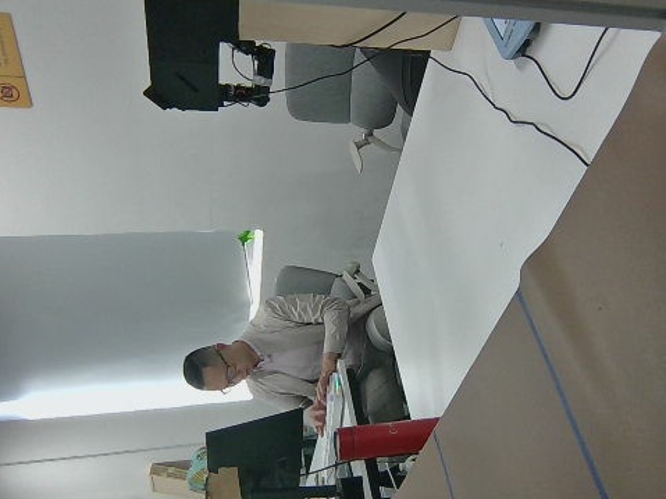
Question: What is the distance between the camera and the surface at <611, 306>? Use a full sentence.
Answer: The depth of the surface at <611, 306> is 0.59 m.

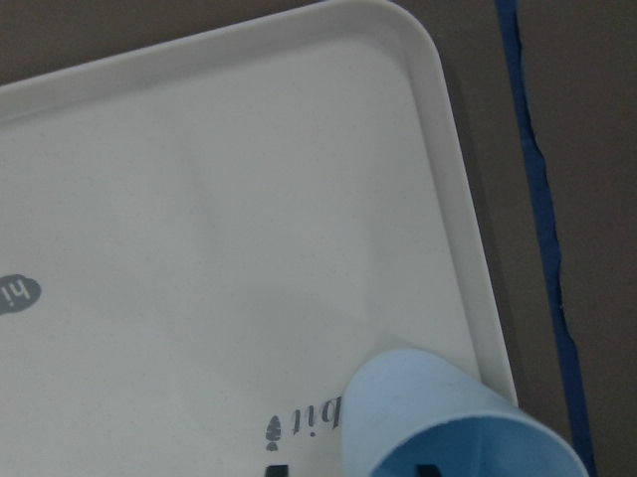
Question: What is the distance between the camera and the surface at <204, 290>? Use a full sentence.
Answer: The depth of the surface at <204, 290> is 0.21 m.

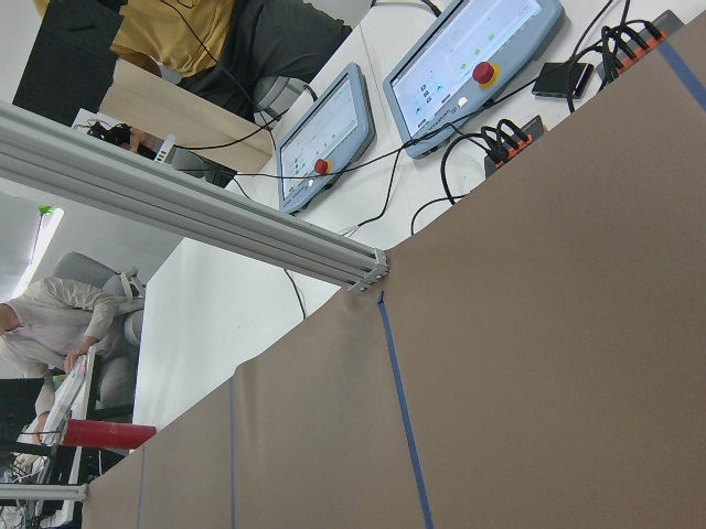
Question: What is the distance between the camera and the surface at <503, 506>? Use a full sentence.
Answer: The depth of the surface at <503, 506> is 0.46 m.

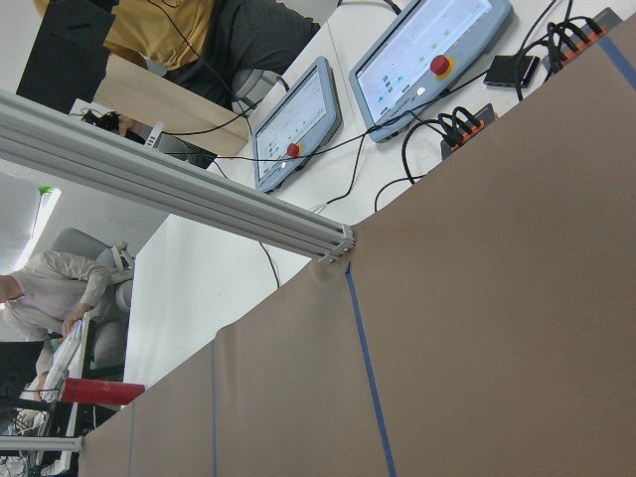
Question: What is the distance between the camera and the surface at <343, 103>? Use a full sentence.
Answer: The depth of the surface at <343, 103> is 0.98 m.

